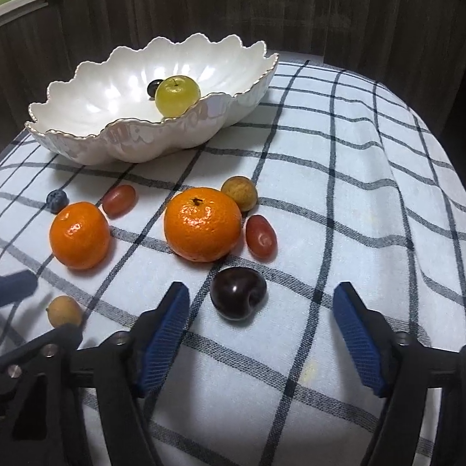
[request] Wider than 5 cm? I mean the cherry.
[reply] No.
